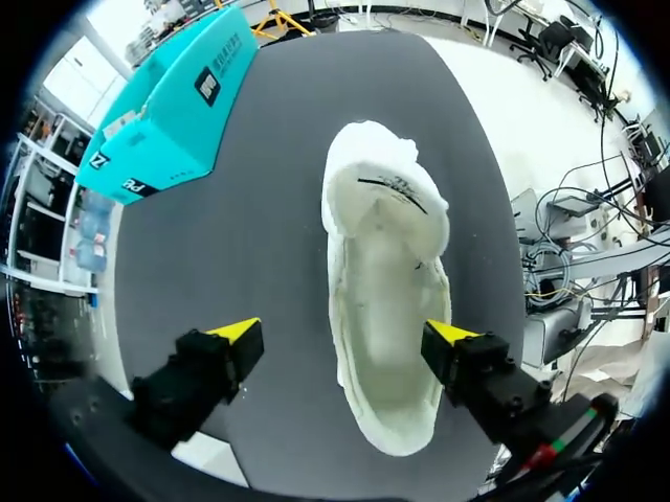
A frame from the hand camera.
Measured in 3D, the distance from point (302, 344) to point (303, 290) is 6.0 cm.
The camera depth at point (421, 157) is 24.4 cm.
From the camera's viewpoint, the farther of point (471, 322) and point (208, 225) is point (208, 225).
The real-world distance between point (208, 225) and point (421, 157) is approximately 28.8 cm.
Seen from the camera, point (303, 290) lies at a depth of 22.8 cm.
